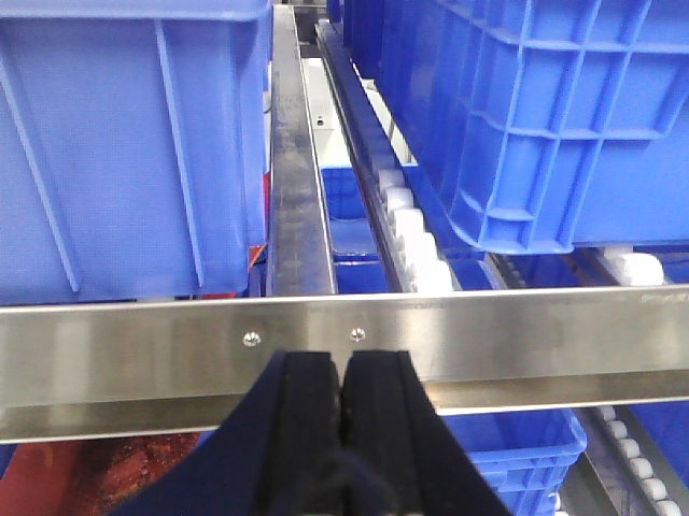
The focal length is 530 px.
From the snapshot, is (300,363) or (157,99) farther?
(157,99)

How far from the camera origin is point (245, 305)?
10.78 inches

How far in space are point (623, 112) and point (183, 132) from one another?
0.24m

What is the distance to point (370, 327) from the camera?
0.928ft

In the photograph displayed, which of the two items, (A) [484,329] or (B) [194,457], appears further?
(A) [484,329]

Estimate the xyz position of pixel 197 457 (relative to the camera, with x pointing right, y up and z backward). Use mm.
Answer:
(-19, -32, -76)

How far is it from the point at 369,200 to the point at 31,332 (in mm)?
249

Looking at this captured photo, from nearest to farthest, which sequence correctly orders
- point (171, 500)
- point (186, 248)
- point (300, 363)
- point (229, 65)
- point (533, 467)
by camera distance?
point (171, 500), point (300, 363), point (229, 65), point (186, 248), point (533, 467)

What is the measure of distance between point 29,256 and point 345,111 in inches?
14.87

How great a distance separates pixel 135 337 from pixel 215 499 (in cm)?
22.6

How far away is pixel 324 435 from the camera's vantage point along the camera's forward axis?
0.280 ft

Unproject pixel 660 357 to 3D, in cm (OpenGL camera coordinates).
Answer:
(18.8, -7.0, -30.7)

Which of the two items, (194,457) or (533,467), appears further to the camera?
(533,467)

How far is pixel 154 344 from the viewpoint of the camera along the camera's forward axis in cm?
27.7

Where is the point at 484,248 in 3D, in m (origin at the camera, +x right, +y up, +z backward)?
(0.100, -0.009, -0.347)

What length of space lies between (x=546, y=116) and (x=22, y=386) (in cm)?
31.9

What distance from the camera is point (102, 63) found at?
0.750ft

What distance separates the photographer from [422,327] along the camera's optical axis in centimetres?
28.5

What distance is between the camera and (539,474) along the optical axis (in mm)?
729

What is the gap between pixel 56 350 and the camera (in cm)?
27.5

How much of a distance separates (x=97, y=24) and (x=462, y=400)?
0.879 feet

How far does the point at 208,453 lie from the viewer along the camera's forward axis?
77mm

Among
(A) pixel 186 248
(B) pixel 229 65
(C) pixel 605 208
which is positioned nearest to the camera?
(B) pixel 229 65
